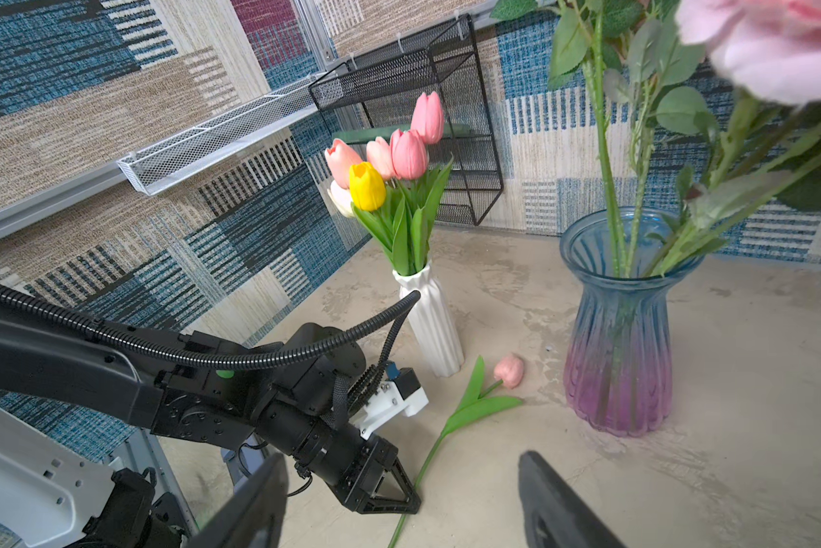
What is the depth value of the pink tulip seen at [407, 146] (inches)? No need to be exact. About 12 inches.
The bloom seen at [779, 41] or the white vase seen at [430, 316], farther from camera? The white vase.
